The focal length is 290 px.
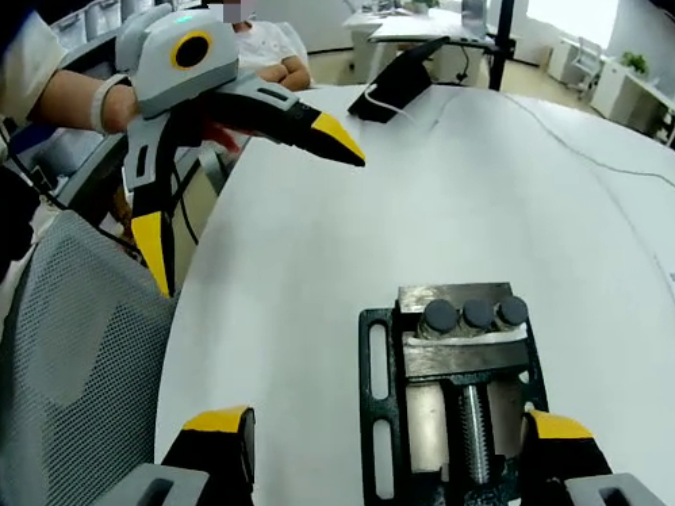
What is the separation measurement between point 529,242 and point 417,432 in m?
0.212

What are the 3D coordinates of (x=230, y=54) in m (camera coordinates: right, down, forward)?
(-0.083, -0.145, 0.162)

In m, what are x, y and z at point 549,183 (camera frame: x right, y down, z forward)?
(0.269, -0.099, 0.290)

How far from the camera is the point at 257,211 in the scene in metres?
0.315

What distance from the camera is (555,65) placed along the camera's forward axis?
8.030ft

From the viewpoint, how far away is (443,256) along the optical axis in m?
0.243

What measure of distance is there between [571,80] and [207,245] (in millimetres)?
4463

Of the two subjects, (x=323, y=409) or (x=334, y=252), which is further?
(x=334, y=252)

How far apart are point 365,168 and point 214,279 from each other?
0.694 feet

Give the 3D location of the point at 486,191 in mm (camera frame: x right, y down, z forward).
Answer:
(165, -73, 289)

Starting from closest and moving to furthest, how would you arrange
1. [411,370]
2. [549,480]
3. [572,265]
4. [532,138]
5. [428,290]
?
[549,480] → [411,370] → [428,290] → [572,265] → [532,138]

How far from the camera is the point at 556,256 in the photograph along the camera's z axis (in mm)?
225

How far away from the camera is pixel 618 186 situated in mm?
281

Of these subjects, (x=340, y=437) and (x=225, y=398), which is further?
(x=225, y=398)

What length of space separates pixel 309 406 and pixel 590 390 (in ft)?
0.744

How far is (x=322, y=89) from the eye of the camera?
1.747ft

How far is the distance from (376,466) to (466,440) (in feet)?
0.207

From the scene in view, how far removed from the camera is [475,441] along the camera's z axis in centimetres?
11.9

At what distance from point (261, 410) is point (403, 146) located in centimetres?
34.2

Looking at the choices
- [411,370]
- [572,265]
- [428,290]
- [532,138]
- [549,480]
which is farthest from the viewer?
[532,138]

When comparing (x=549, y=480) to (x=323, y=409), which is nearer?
(x=549, y=480)

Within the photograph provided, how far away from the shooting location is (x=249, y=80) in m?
0.189

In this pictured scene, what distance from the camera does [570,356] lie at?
16.5 cm
